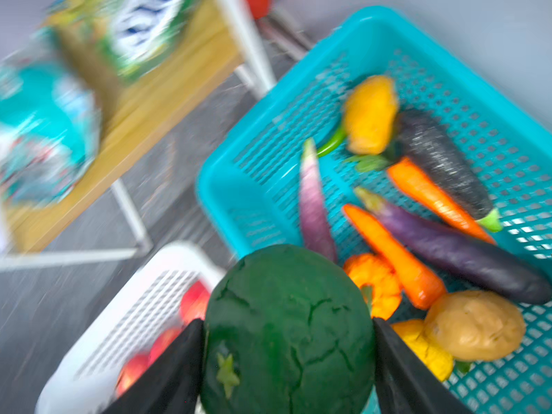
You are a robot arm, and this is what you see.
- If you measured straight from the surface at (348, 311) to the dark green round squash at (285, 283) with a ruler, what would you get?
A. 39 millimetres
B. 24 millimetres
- B
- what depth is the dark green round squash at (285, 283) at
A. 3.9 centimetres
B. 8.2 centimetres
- B
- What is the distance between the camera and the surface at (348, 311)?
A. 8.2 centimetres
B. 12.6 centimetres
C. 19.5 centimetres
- A
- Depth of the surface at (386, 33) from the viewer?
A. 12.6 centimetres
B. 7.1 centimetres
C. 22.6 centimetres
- C
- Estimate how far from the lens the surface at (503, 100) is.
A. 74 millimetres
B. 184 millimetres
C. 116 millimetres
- B
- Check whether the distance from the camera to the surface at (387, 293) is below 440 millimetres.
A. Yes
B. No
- A
